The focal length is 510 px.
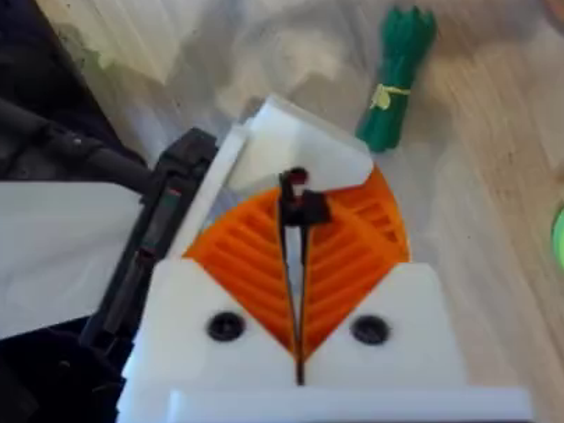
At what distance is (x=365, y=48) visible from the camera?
35.9cm

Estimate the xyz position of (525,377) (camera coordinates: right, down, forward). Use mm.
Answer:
(208, 142, 436)

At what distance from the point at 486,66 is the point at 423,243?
0.140 m

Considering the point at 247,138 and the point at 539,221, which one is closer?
the point at 247,138

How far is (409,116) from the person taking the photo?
14.65 inches

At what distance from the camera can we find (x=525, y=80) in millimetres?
355

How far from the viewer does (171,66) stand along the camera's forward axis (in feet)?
1.247

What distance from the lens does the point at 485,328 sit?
425 millimetres

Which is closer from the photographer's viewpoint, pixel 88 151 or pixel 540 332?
pixel 88 151

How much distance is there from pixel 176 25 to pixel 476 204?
10.26 inches

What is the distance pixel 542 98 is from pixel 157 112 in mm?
282

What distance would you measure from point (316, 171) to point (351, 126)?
0.603 feet

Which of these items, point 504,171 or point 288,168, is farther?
point 504,171

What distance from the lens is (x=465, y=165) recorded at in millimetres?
380

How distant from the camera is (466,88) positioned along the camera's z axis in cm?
36.1

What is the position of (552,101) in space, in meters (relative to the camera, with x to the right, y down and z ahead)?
(0.191, -0.078, 0.357)

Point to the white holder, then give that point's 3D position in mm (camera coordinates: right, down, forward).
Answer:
[285, 138], at (1, -29, 201)

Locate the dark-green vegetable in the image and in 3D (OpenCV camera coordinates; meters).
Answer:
(395,76), at (0.077, -0.092, 0.346)

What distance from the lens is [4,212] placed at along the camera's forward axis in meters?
0.170
